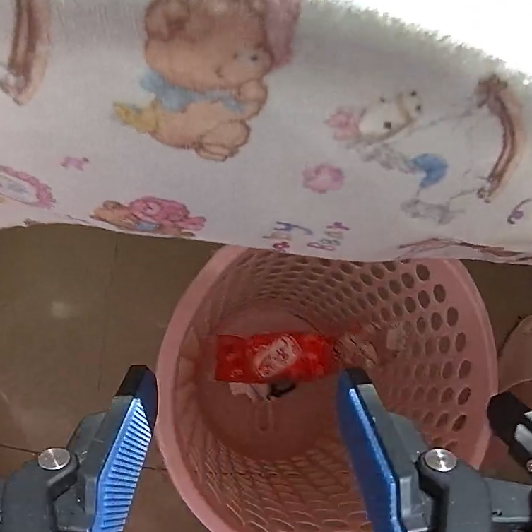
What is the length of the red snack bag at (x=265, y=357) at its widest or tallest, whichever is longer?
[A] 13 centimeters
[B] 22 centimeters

A

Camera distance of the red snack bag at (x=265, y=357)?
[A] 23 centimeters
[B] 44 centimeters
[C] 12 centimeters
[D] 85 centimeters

B

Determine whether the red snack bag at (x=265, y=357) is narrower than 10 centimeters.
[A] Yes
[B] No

A

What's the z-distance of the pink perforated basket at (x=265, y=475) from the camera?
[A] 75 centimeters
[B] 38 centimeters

B

